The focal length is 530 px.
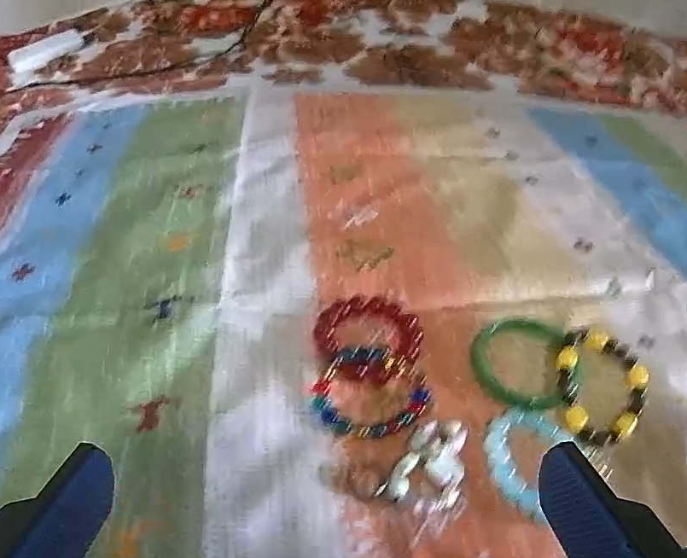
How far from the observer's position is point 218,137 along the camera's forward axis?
1.806 feet

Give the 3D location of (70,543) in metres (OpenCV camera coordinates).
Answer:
(-0.051, 0.049, 0.080)

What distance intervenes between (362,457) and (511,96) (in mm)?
635

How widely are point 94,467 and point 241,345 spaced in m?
0.223

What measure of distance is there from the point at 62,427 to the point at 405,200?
13.19 inches

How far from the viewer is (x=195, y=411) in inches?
10.87

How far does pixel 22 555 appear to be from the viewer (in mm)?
63

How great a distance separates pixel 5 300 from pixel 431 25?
827 mm

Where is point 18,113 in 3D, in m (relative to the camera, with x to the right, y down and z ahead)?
(-0.461, -0.243, 0.620)

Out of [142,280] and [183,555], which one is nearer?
[183,555]

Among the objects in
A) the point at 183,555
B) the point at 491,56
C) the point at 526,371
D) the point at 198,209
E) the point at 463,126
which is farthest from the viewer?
the point at 491,56

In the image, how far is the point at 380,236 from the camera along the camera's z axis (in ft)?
1.375

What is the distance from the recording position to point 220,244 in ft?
1.316

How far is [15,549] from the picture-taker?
0.063m

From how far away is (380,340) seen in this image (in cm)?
33.0

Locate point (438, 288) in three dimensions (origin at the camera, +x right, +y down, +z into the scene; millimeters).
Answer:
(68, 7, 372)

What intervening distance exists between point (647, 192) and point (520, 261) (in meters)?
0.246

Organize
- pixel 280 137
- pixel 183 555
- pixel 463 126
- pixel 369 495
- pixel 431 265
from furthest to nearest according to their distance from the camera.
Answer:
pixel 463 126
pixel 280 137
pixel 431 265
pixel 369 495
pixel 183 555

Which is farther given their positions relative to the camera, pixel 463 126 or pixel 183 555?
pixel 463 126

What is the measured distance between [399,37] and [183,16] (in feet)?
1.314

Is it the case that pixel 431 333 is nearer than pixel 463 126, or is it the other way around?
pixel 431 333

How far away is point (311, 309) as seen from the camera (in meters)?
0.349

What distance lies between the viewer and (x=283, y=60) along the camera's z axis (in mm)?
760
